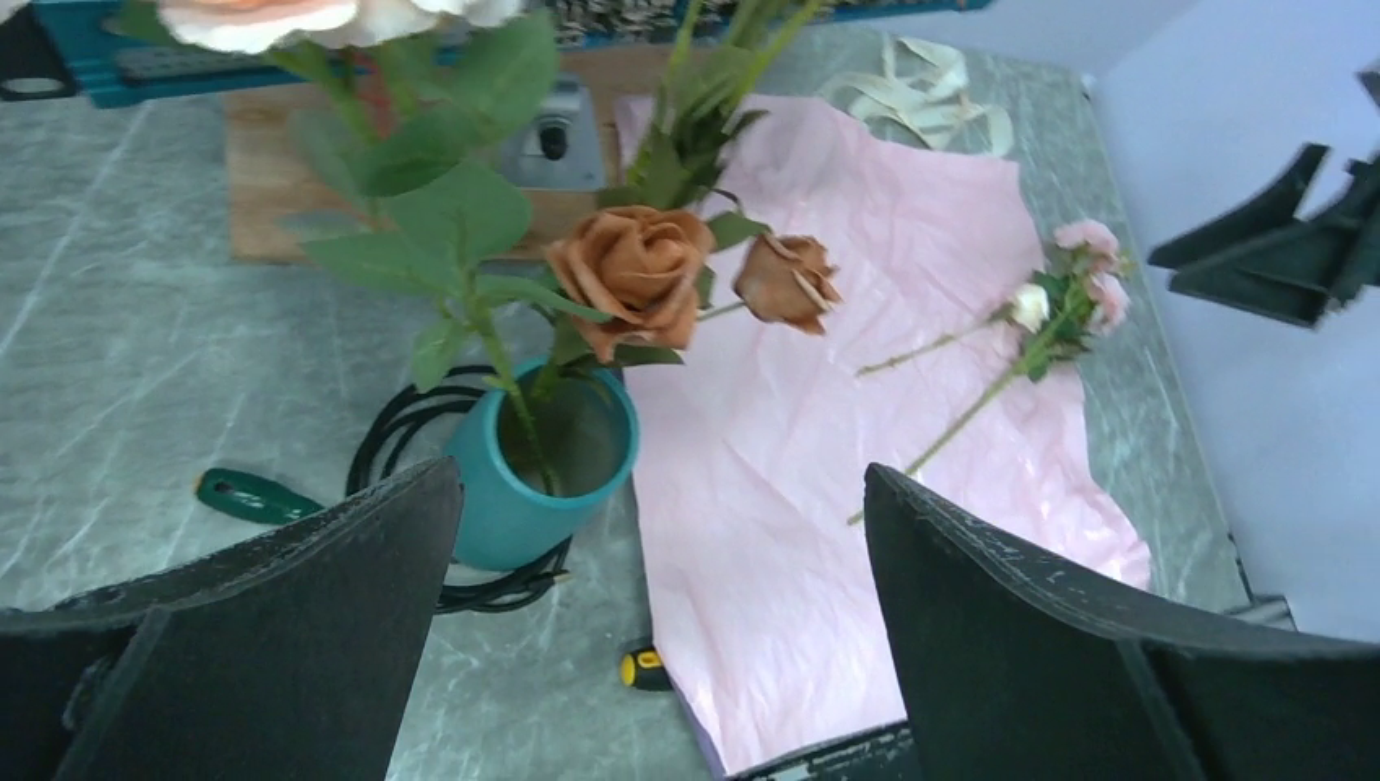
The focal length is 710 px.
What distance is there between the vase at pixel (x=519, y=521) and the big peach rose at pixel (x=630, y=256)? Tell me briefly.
approx 170 millimetres
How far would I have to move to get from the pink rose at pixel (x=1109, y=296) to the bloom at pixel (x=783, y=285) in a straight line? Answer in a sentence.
That's roughly 633 millimetres.
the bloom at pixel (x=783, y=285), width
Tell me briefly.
41 millimetres or so.
